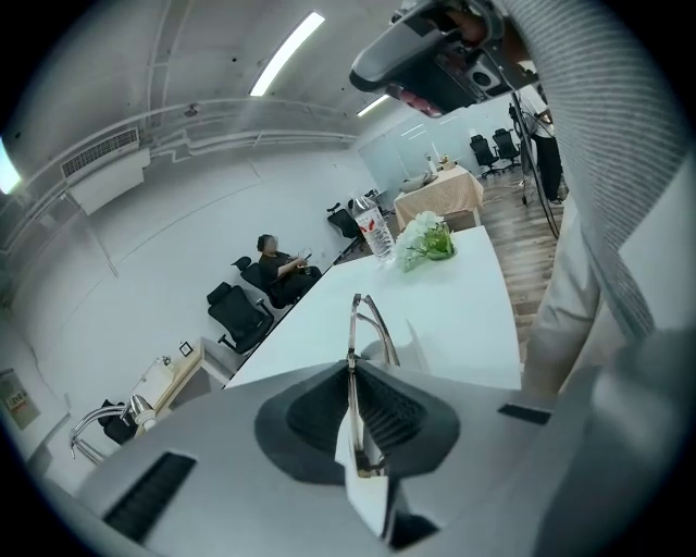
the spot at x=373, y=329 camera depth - 0.3 metres.
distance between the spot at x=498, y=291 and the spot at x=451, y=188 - 1.6 metres.
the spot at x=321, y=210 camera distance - 3.5 metres.
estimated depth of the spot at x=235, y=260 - 2.1 metres.
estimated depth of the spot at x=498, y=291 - 0.2 metres.
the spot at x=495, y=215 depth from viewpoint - 1.7 metres.
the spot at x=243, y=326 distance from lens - 1.8 metres.
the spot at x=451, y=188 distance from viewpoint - 1.3 metres.
